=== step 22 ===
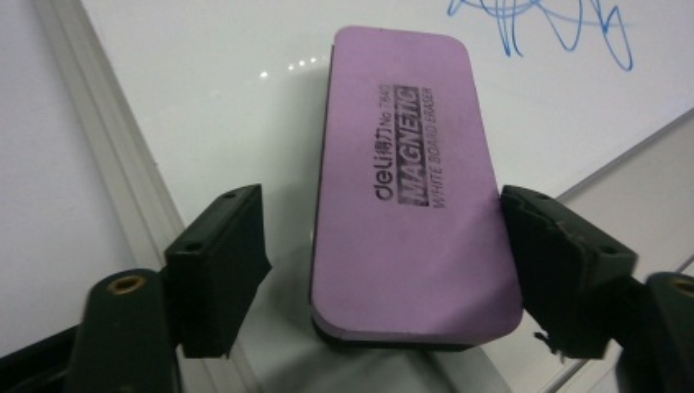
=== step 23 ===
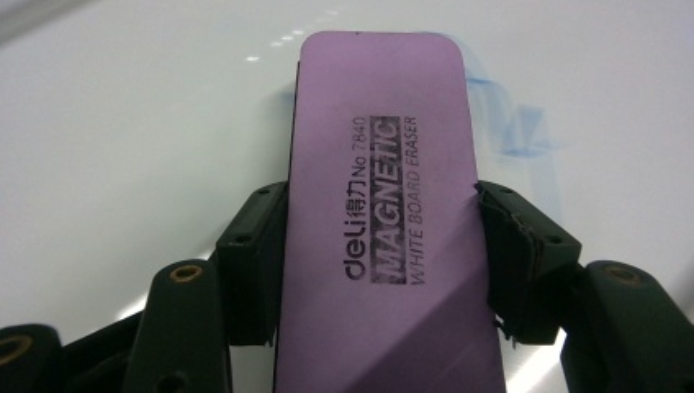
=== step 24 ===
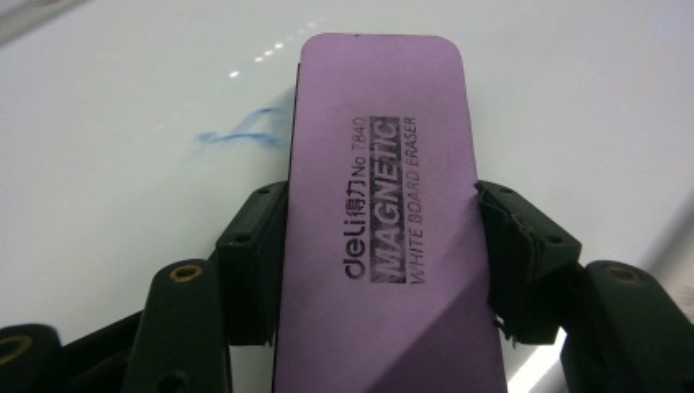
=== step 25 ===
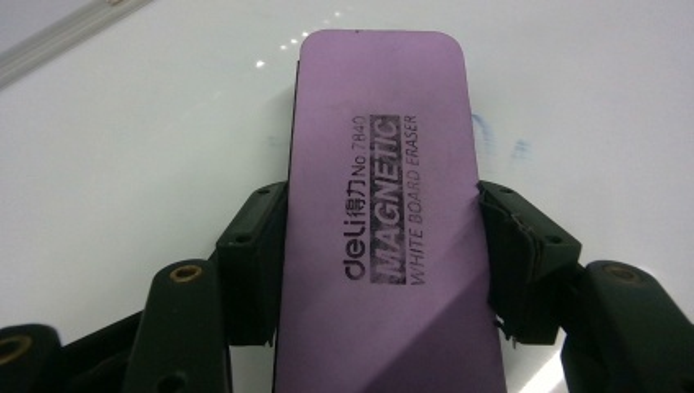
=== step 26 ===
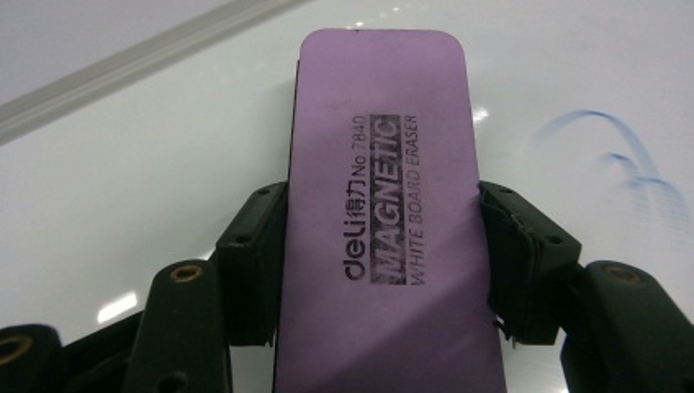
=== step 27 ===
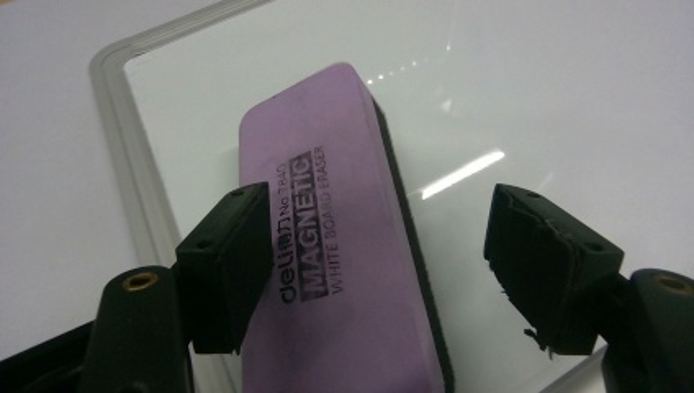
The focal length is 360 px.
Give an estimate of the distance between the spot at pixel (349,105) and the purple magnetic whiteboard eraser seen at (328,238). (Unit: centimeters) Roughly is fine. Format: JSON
{"value_cm": 5}
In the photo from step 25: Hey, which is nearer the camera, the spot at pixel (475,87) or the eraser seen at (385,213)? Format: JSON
{"value": "eraser seen at (385,213)"}
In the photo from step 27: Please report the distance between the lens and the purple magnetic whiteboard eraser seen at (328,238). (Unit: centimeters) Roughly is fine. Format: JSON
{"value_cm": 9}
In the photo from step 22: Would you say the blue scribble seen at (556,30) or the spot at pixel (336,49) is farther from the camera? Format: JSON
{"value": "blue scribble seen at (556,30)"}
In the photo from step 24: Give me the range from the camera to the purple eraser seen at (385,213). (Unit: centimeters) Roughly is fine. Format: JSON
{"value_cm": 8}
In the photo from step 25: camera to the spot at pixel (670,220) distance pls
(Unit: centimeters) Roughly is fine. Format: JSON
{"value_cm": 12}
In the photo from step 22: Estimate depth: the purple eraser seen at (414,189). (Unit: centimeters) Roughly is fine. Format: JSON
{"value_cm": 9}
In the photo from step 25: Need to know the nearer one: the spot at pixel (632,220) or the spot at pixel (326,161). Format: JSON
{"value": "spot at pixel (326,161)"}
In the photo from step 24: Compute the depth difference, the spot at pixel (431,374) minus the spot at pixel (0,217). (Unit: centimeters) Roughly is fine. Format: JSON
{"value_cm": -5}
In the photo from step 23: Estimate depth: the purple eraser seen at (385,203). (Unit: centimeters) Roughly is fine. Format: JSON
{"value_cm": 8}
